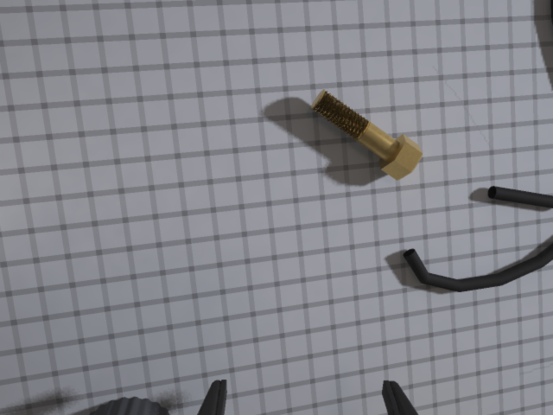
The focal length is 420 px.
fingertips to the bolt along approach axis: 2 inches
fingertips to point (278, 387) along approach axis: 1 inch
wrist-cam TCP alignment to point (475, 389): right: 3 inches and down: 1 inch
